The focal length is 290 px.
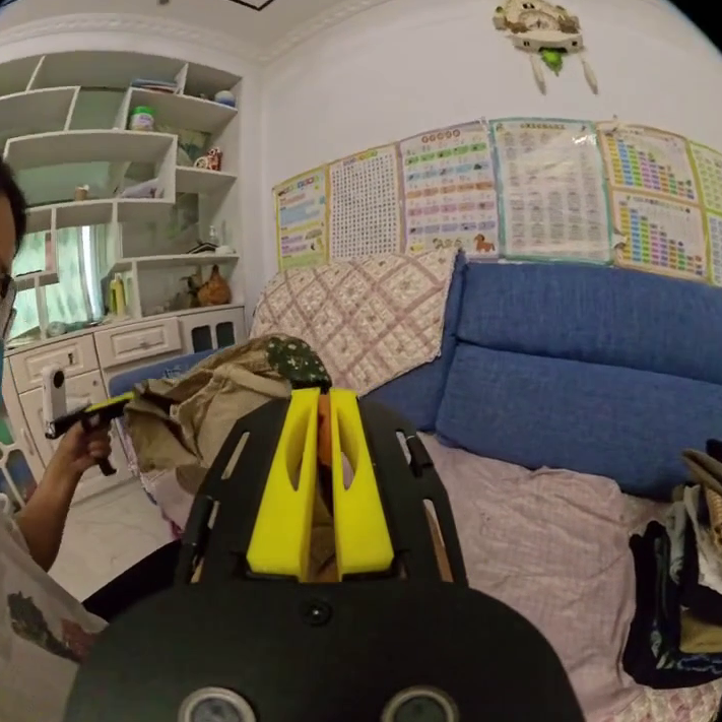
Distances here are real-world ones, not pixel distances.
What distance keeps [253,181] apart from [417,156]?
1.407 meters

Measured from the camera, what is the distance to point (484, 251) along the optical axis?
4.291ft

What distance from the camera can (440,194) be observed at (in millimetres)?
1370

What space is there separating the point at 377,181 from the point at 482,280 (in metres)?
0.988

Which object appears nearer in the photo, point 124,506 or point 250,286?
point 124,506

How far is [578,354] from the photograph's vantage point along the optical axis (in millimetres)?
776

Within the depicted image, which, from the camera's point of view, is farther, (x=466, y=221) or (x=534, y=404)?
(x=466, y=221)

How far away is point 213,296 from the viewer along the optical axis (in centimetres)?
210.7

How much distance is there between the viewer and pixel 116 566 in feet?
2.834

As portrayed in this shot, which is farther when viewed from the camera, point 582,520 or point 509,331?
point 509,331

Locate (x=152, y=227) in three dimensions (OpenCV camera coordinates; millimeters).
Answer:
(-1978, -1365, 2190)

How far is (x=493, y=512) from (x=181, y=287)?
284.2 centimetres

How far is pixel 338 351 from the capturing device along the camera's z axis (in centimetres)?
123.2

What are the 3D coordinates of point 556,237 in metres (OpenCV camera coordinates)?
(0.901, -0.588, 1.093)

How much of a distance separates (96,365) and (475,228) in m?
2.297

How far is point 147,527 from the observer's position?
117.2 centimetres

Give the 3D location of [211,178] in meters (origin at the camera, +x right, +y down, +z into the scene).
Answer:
(-1.151, -1.505, 1.866)

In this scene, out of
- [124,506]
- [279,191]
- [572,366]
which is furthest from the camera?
[279,191]

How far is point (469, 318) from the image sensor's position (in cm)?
102.5

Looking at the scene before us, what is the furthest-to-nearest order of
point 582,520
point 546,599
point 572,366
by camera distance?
point 572,366 → point 582,520 → point 546,599

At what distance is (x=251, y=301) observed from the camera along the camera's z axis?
219.1 centimetres

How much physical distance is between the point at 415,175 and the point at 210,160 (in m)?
1.743

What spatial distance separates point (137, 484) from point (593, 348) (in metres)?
2.628
